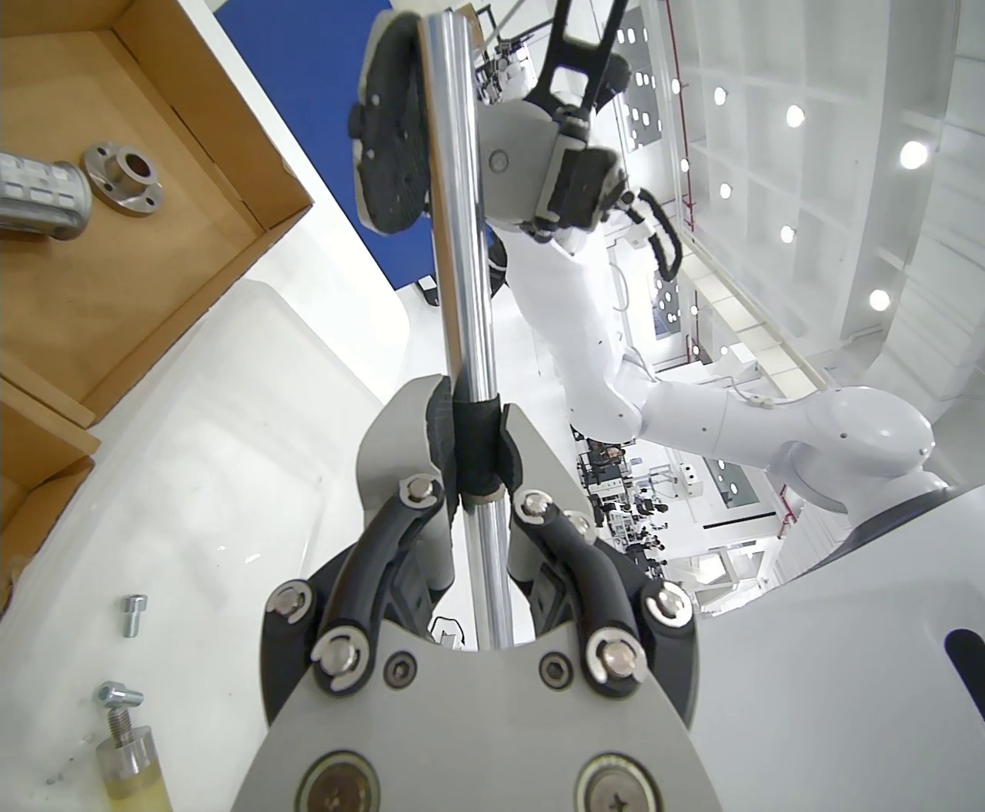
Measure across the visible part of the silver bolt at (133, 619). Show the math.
Physical span ≈ 2.3 cm
Opposite edges: (133, 594), (133, 637)
Apparent span = 637 − 594 = 43 px
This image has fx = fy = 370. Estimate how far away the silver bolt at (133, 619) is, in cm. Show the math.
Distance = focal length × physical span / apparent span = 370 × 2.3 / 43 = 19.8 cm
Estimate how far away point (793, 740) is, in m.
0.246
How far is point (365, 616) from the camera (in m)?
0.064
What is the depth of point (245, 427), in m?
0.299
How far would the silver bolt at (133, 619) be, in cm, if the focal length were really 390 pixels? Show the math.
Distance = focal length × physical span / apparent span = 390 × 2.3 / 43 = 20.9 cm
